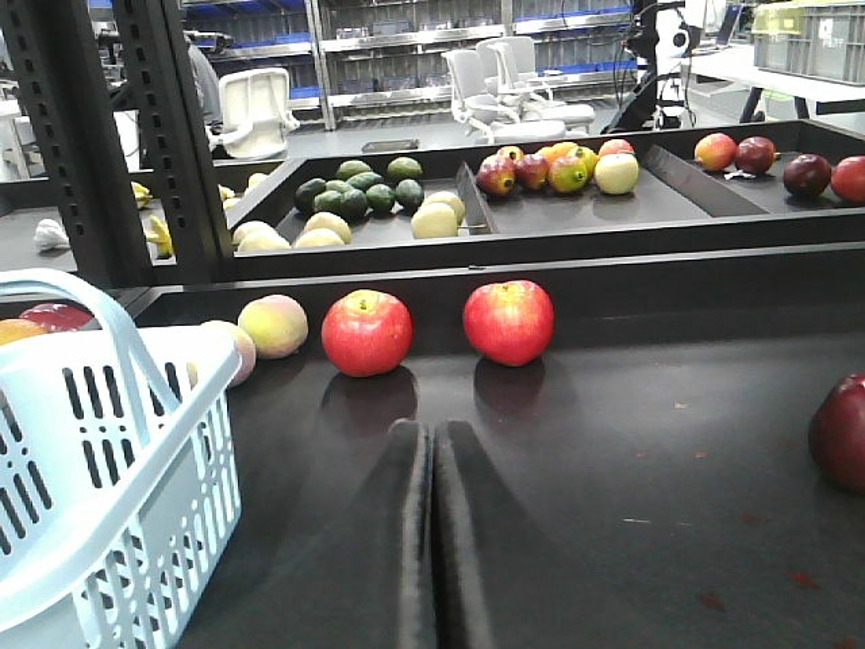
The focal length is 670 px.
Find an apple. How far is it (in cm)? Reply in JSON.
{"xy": [368, 330], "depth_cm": 70.0}
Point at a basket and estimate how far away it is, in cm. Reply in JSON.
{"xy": [122, 499], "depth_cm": 32.7}
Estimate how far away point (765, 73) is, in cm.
242.1
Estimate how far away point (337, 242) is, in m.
1.006
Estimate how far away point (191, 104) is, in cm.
83.9
